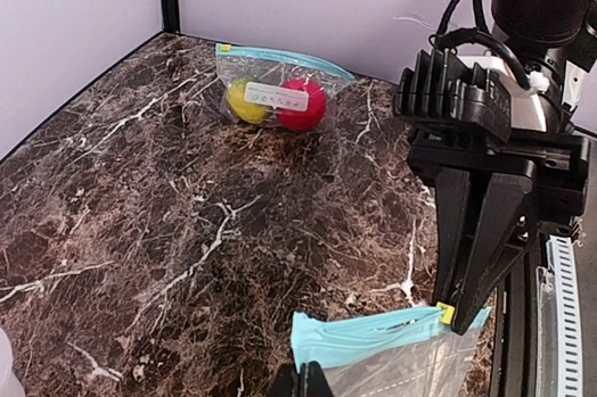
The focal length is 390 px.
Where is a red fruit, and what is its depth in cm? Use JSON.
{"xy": [299, 121], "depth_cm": 54.6}
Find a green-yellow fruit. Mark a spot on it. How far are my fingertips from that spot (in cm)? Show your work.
Where the fingertips would meet: pixel (300, 377), depth ≈ 9.2 cm
Green-yellow fruit: pixel (253, 113), depth ≈ 54.4 cm
Forward = object depth − fingertip depth = 54.4 − 9.2 = 45.2 cm
Right of the fingertips ≈ -5.5 cm
Down from the fingertips ≈ -13.5 cm
Total distance = √(forward² + right² + down²) = √(45.2² + (-5.5)² + (-13.5)²) = 47.5 cm
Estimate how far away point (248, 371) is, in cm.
32.9
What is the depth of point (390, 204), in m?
0.49
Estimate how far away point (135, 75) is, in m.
0.67
